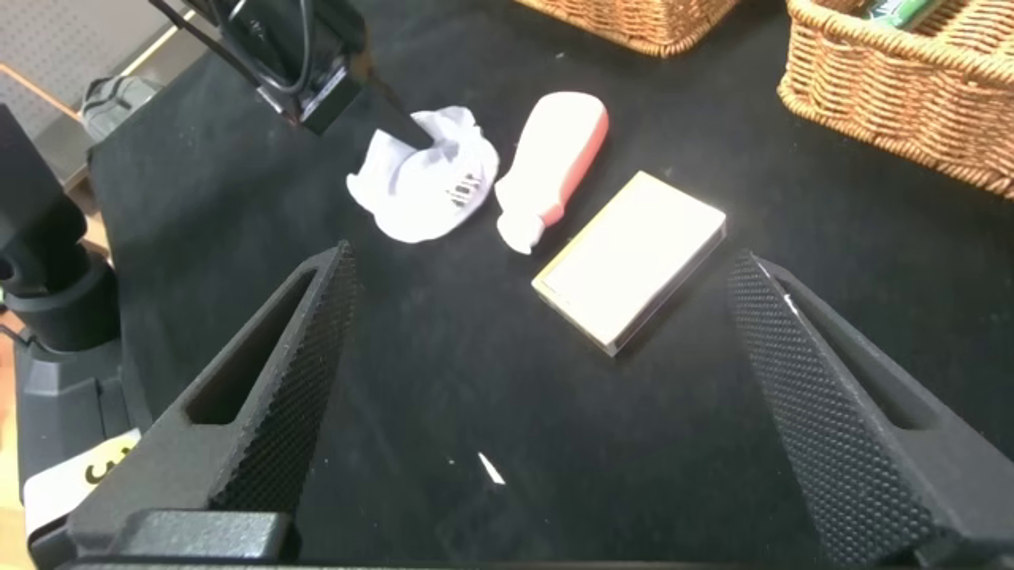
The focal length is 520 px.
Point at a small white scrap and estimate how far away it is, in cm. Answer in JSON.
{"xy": [493, 469], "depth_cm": 27.5}
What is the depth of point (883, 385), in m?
0.090
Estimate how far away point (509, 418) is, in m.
0.285
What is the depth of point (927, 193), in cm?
25.3
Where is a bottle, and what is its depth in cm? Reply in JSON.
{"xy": [552, 160], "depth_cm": 32.5}
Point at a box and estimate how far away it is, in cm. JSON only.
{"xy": [631, 258], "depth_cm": 28.2}
